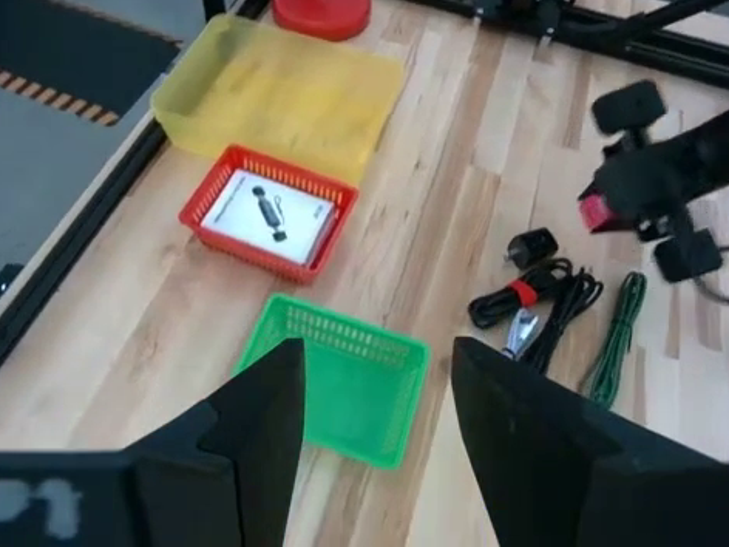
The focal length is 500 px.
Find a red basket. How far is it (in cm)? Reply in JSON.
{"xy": [240, 159], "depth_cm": 54.8}
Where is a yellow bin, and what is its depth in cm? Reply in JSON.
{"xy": [271, 90], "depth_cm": 66.7}
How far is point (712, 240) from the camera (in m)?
0.449
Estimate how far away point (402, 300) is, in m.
0.527
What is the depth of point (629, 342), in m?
0.515
